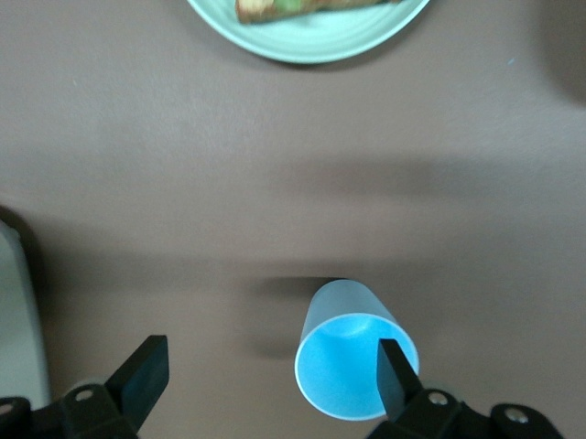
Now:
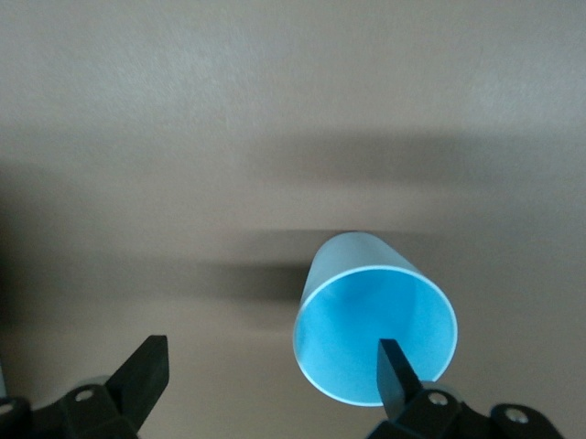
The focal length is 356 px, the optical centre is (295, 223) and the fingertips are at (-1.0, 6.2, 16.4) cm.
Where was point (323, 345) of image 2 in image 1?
[320, 371]
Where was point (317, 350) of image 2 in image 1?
[315, 375]
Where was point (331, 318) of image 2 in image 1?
[327, 350]
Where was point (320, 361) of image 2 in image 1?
[317, 384]
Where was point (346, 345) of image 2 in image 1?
[340, 372]
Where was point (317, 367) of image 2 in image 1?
[314, 388]
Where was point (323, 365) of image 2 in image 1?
[320, 387]
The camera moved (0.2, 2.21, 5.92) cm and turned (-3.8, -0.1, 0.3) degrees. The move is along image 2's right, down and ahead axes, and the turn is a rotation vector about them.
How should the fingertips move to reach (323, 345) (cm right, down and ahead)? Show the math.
In image 1: (320, 371)
Lens distortion: small
With the camera's turn undone = (320, 371) rotated by (3.8, 0.1, -0.3) degrees = (321, 344)
Parallax in x = 321 - 323 = -2 px, too small to triangulate
Depth by eye ≈ 20.5 cm
Right of the camera = (x - centre x) * depth / focal length = (323 - 295) * 20.5 / 356 = 1.6 cm
Down from the camera = (y - centre y) * depth / focal length = (345 - 223) * 20.5 / 356 = 7.0 cm
Offset = (right, down, depth) - fingertips = (1.6, 7.0, 20.5) - (-1.0, 6.2, 16.4) = (2.6, 0.8, 4.1) cm
Between the fingers? no
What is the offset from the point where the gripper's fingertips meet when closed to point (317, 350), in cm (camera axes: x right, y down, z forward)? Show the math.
In image 1: (315, 375)
Lens distortion: small
With the camera's turn undone = (315, 375) rotated by (3.8, 0.1, -0.3) degrees = (316, 348)
Parallax in y = 348 - 350 = -2 px, too small to triangulate
Depth by eye ≈ 19.6 cm
Right of the camera = (x - centre x) * depth / focal length = (317 - 295) * 19.6 / 356 = 1.2 cm
Down from the camera = (y - centre y) * depth / focal length = (350 - 223) * 19.6 / 356 = 7.0 cm
Offset = (right, down, depth) - fingertips = (1.2, 7.0, 19.6) - (-1.0, 6.2, 16.4) = (2.2, 0.8, 3.2) cm
Between the fingers? no
